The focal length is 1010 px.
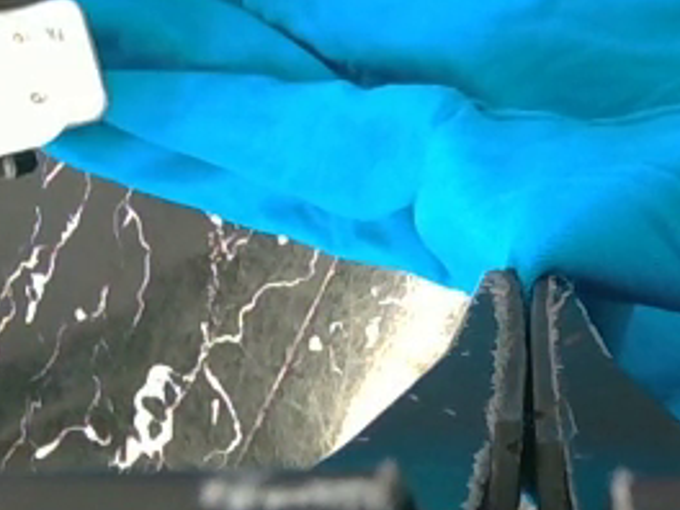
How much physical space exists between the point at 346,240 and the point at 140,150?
12.1cm

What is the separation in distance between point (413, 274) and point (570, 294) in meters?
0.273

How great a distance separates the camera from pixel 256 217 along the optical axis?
448 millimetres

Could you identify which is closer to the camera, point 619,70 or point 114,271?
point 619,70

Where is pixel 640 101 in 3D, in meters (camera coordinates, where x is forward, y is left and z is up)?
(0.356, -0.109, 0.056)

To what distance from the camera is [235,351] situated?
487 mm

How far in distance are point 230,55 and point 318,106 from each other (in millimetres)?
68

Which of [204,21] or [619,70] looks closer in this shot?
[619,70]

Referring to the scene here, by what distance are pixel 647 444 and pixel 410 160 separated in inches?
11.54

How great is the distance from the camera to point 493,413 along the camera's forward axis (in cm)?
9.3

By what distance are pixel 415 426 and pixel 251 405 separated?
0.399 meters

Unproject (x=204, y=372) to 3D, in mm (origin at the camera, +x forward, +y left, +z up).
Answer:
(497, 60, -53)

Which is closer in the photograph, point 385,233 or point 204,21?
point 385,233

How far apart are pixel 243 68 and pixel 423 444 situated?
0.375 meters

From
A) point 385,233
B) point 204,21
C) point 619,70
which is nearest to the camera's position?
point 619,70

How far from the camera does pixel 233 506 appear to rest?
0.036m

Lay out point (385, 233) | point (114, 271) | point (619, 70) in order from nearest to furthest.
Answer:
point (619, 70)
point (385, 233)
point (114, 271)

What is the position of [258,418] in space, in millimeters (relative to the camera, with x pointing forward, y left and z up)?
(483, 35, -73)

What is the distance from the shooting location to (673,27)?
35.1 cm

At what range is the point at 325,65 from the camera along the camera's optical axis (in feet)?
1.417

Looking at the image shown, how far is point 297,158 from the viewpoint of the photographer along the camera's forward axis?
1.342 ft

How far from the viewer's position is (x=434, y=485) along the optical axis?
76mm

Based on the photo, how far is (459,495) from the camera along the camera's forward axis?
2.87 inches
